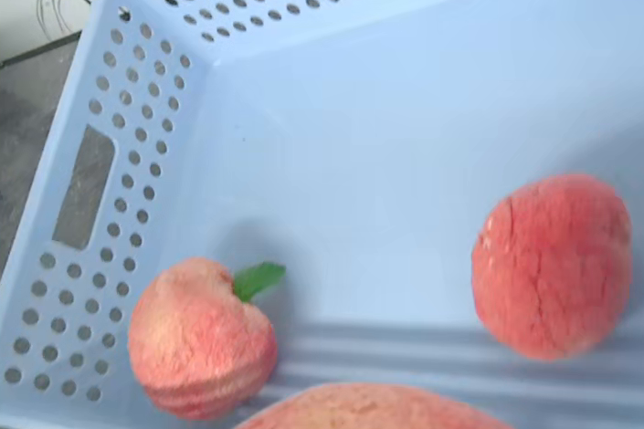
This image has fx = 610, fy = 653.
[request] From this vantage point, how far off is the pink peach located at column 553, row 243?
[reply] 0.191 m.
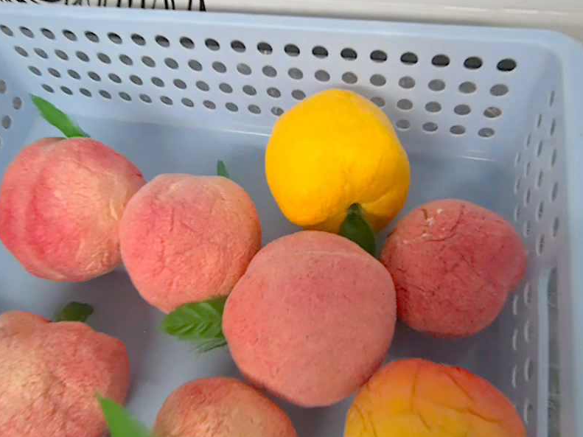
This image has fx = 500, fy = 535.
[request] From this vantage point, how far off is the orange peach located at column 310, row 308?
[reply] 0.187 m.
